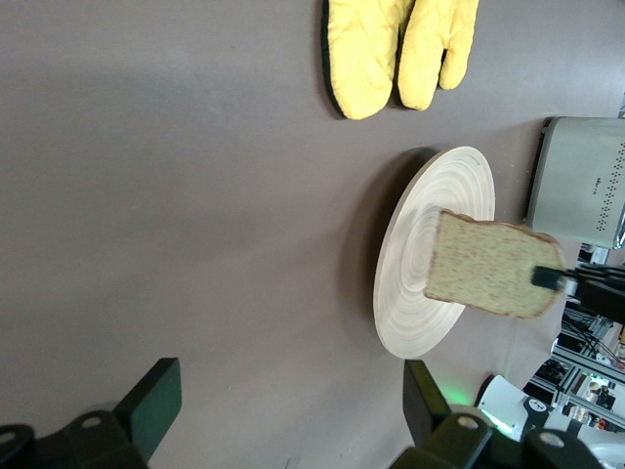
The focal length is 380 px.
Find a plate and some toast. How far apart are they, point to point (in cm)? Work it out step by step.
Plate: at (419, 235), depth ≈ 52.0 cm
Toast: at (487, 277), depth ≈ 46.3 cm
Offset in the image plane ≈ 8.6 cm
Depth offset = 52.0 − 46.3 = 5.7 cm
Distance = √(offset in the image plane² + depth offset²) = √(8.6² + 5.7²) = 10.3 cm
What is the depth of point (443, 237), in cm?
48.2
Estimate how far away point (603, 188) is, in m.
0.714
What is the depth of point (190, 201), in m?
0.295
